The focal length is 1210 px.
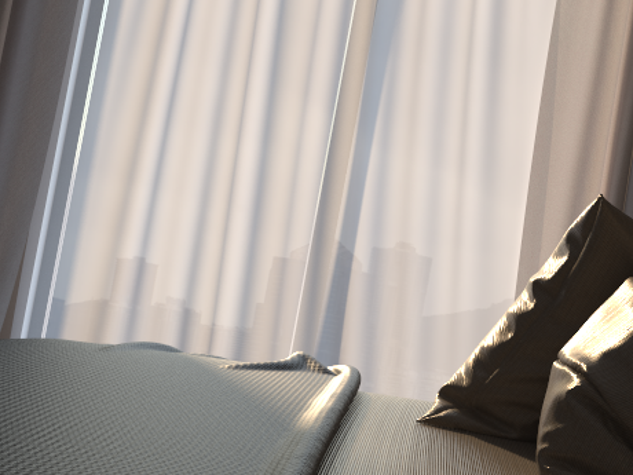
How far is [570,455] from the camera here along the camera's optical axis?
4.17ft

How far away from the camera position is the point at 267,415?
156cm

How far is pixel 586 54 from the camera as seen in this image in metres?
3.97

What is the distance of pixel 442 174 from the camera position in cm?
395

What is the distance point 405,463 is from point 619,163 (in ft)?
8.59

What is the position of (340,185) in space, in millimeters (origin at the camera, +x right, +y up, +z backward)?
(78, 165, -3898)

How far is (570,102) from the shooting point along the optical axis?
13.0 feet

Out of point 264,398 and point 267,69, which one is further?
point 267,69

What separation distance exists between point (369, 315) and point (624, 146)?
100 centimetres

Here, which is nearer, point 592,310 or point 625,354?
point 625,354

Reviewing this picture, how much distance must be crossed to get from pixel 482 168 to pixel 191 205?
3.04 feet

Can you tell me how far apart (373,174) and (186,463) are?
2831 mm

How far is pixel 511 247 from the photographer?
398 centimetres

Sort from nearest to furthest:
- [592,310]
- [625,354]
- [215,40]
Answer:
[625,354] → [592,310] → [215,40]

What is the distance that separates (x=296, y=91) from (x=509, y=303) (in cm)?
97

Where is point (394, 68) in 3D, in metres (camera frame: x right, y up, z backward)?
(0.25, 0.55, -3.95)

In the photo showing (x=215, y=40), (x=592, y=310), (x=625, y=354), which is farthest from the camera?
(x=215, y=40)

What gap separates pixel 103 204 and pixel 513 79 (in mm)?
1331

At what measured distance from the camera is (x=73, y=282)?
3877mm

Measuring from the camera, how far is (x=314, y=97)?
3.98m

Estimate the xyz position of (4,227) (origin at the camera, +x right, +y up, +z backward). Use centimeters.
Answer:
(-87, 3, -378)

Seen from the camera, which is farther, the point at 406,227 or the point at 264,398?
the point at 406,227

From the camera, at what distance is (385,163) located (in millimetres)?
3949
